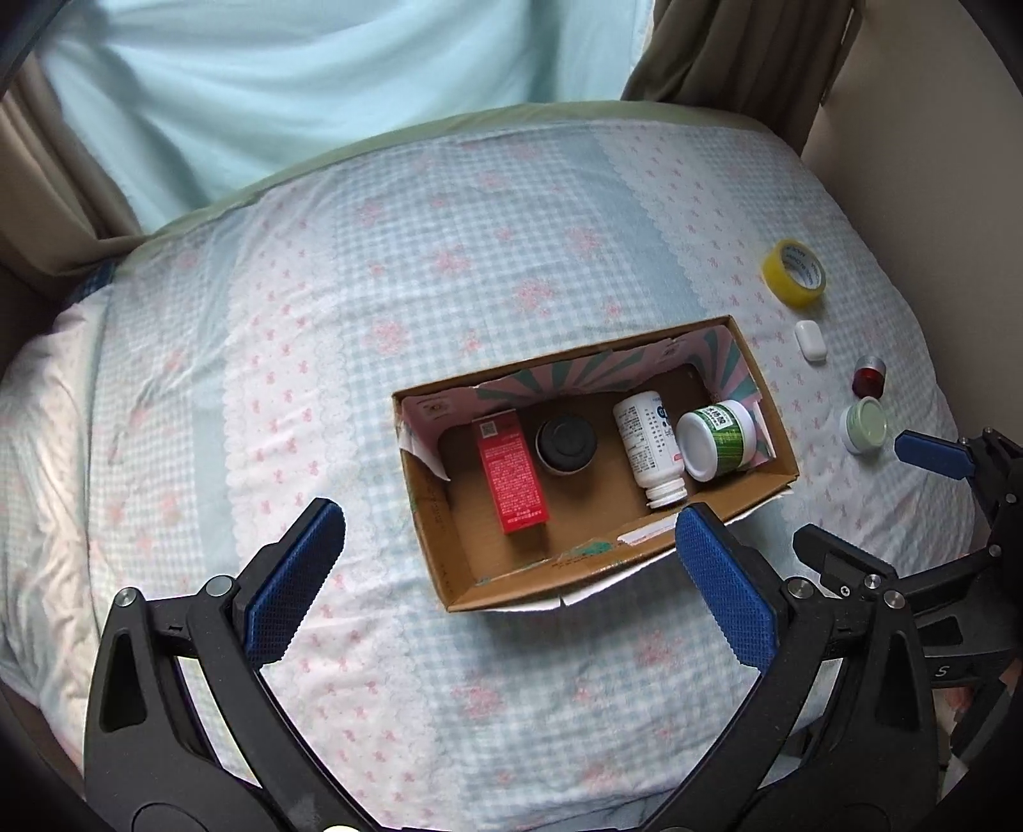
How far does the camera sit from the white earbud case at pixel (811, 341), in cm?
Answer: ~40.9 centimetres
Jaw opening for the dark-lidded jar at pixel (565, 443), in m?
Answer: ~0.055 metres
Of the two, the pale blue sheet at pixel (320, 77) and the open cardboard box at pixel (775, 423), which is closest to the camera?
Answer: The open cardboard box
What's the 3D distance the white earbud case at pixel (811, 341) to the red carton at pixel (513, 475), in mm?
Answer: ~427 millimetres
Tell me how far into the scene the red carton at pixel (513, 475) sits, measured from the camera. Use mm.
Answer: ~334 millimetres
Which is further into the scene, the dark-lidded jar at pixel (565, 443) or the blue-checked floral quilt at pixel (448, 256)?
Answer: The blue-checked floral quilt
